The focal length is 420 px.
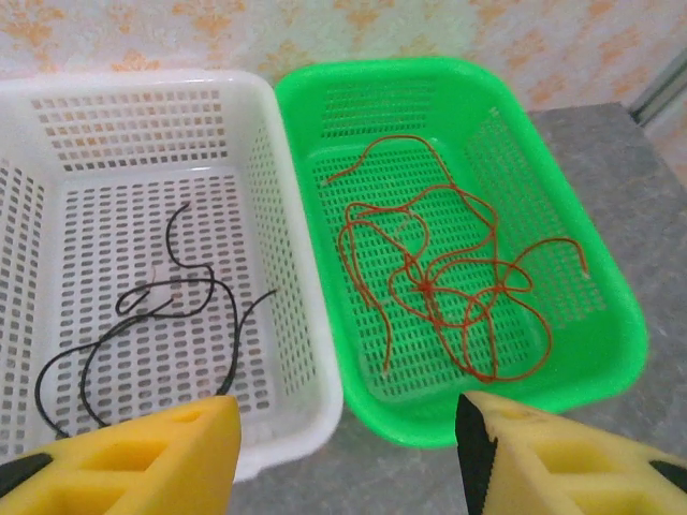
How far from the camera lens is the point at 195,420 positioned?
7.8cm

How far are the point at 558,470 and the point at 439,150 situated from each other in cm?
49.5

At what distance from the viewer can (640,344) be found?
339mm

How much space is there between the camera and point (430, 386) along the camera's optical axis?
391 millimetres

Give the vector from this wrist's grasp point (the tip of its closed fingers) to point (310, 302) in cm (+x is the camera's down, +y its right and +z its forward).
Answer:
(-0.3, -2.1, 21.5)

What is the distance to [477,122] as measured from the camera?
48.8cm

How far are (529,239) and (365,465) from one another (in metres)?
0.276

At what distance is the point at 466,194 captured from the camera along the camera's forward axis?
1.592 ft

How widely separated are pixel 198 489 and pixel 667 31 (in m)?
0.720

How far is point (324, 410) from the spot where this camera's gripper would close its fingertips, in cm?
19.3

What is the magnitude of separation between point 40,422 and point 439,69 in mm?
505

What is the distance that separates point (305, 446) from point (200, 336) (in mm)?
164

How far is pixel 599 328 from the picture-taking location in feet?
1.213

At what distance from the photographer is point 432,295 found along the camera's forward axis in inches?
16.92

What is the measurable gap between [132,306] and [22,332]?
3.29 inches

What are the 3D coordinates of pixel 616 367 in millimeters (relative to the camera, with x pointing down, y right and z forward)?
(87, 222, 333)

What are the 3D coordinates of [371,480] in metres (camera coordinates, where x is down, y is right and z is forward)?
(0.187, 0.028, 0.355)

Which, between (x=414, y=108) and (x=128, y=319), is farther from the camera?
(x=414, y=108)

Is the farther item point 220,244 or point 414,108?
point 414,108

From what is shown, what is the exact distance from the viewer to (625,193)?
1.805ft

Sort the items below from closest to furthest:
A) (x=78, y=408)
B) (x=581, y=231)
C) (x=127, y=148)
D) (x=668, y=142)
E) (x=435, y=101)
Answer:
1. (x=78, y=408)
2. (x=581, y=231)
3. (x=127, y=148)
4. (x=435, y=101)
5. (x=668, y=142)

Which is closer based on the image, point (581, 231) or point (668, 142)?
point (581, 231)

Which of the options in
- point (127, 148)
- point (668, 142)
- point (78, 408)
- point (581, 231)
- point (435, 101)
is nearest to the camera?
point (78, 408)

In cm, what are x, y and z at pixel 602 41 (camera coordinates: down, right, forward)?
(-27.0, 32.9, 52.0)

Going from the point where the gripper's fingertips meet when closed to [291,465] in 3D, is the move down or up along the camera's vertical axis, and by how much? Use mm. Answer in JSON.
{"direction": "down", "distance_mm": 138}

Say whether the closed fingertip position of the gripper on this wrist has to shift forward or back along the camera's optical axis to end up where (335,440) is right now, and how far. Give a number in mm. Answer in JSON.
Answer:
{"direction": "forward", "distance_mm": 271}

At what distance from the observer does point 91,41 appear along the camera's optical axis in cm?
35.7
